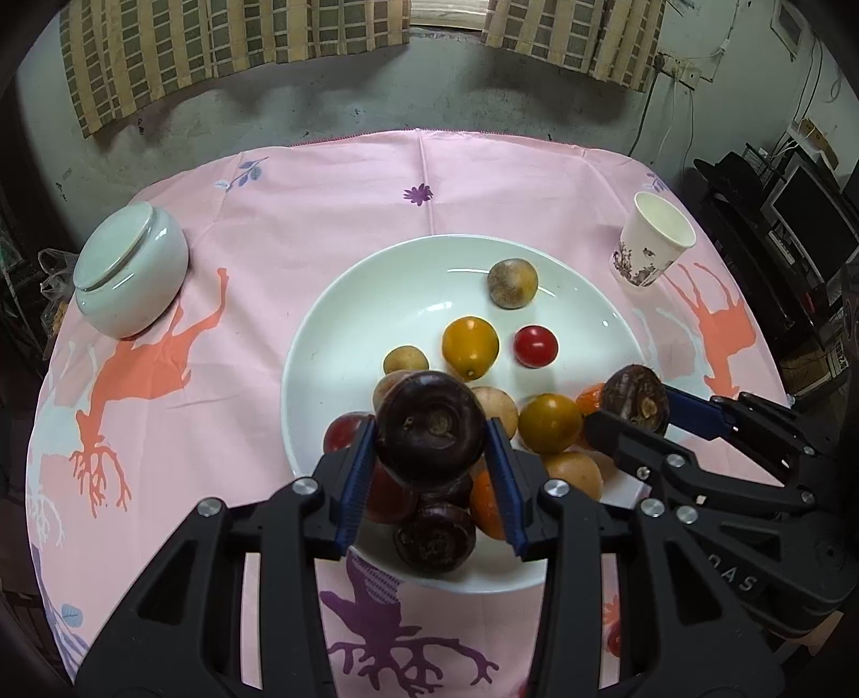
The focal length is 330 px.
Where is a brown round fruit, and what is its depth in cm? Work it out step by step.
Position in the image: (512, 283)
Edge pixels: (512, 258), (512, 309)
Span in the image = 309 - 258 = 51 px
Actual span ≈ 4.0 cm
Depth = focal length · actual span / span in the image = 330 · 4.0 / 51 = 25.9 cm
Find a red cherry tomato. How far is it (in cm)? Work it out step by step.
Position in the image: (535, 347)
Edge pixels: (535, 325), (535, 368)
Span in the image = 368 - 325 = 43 px
Actual span ≈ 3.1 cm
Depth = focal length · actual span / span in the image = 330 · 3.1 / 43 = 23.8 cm
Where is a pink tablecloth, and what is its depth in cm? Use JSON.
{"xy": [333, 194], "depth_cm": 31.7}
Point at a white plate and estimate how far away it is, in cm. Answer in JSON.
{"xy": [376, 300], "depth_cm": 24.5}
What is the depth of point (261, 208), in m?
0.30
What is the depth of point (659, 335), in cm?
26.3
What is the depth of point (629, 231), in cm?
25.5
